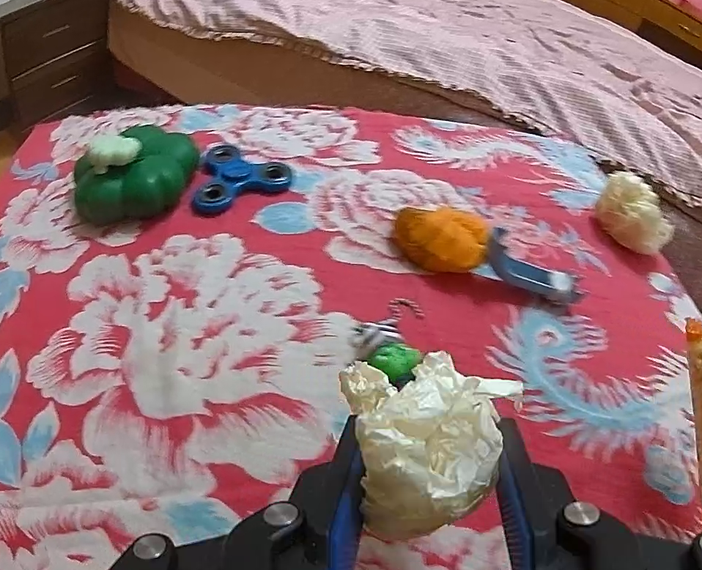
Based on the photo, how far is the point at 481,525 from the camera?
166 millimetres

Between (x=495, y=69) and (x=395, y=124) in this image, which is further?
(x=495, y=69)

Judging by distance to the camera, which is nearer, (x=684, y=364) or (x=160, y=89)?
(x=684, y=364)

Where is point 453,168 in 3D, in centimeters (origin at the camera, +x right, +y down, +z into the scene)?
(8.0, -9.5, 34.9)

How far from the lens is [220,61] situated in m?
0.97

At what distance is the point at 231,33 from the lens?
906 millimetres

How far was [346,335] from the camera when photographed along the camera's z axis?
22.7 centimetres

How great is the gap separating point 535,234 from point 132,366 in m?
0.27

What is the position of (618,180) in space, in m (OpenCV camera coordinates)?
(0.204, -0.086, 0.300)

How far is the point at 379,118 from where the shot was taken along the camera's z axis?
1.275 ft

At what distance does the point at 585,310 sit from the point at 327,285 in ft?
0.53

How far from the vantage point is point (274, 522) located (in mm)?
76

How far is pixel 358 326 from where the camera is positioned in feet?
0.76

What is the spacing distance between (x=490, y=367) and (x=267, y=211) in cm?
16.7

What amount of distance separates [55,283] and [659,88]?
1.31 meters

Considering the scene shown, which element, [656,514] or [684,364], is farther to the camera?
[684,364]

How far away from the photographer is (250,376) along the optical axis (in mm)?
205
